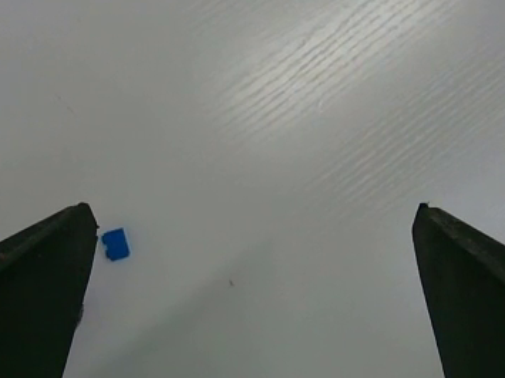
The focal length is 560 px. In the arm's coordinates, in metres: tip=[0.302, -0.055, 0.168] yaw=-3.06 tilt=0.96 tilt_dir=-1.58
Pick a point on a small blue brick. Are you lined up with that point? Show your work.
Small blue brick: pixel (115, 239)
Where the gripper would land if it went straight down: (229, 210)
Error right in the picture ~ -0.061 m
Error up in the picture ~ -0.014 m
Picture right, in the arm's axes = (cos(yaw), sin(yaw)) = (cos(-3.06), sin(-3.06)) = (-0.997, -0.082)
Picture up, in the arm's axes = (-sin(yaw), cos(yaw)) = (0.082, -0.997)
Move = error right * picture right + error up * picture up = -0.061 * (-0.997, -0.082) + (-0.014) * (0.082, -0.997) = (0.060, 0.019) m
New position = tip + move = (0.302, -0.055) + (0.060, 0.019) = (0.362, -0.036) m
Distance to move = sqrt(0.060**2 + 0.019**2) = 0.063 m
Lined up (within 0.02 m)? 0.063 >= 0.02, so no
